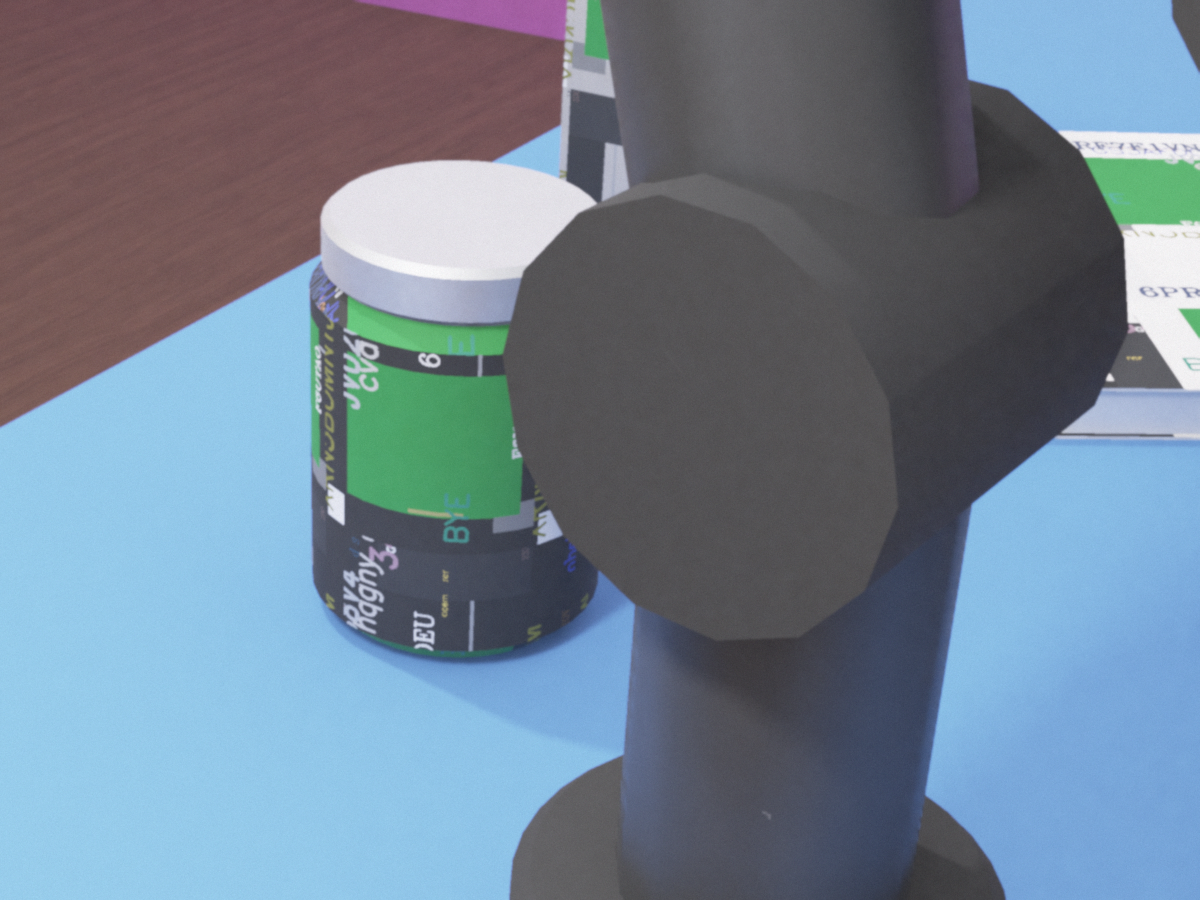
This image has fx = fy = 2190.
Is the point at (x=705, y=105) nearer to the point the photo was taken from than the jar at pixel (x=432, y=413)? Yes.
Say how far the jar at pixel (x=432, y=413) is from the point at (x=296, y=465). ~13.3 cm.
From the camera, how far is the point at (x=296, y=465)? ~64.4 cm.
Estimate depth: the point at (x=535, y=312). ~36.4 cm.
